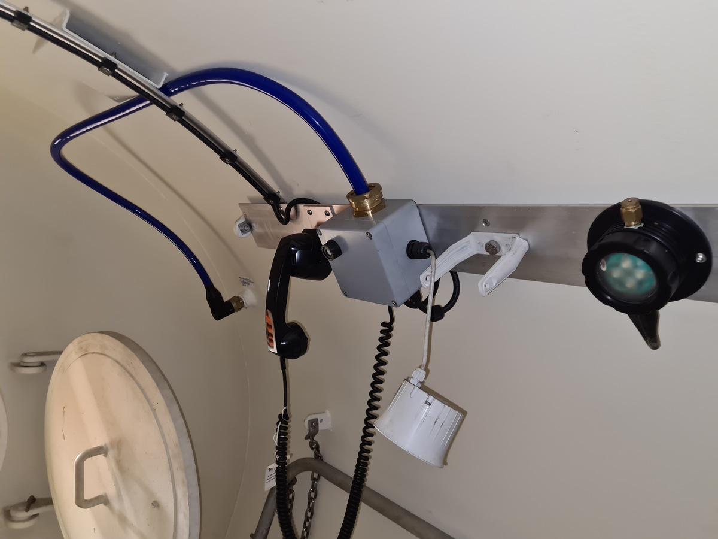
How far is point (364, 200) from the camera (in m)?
0.742
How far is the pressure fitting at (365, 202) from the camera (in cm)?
75.6
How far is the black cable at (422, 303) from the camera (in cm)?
79.5
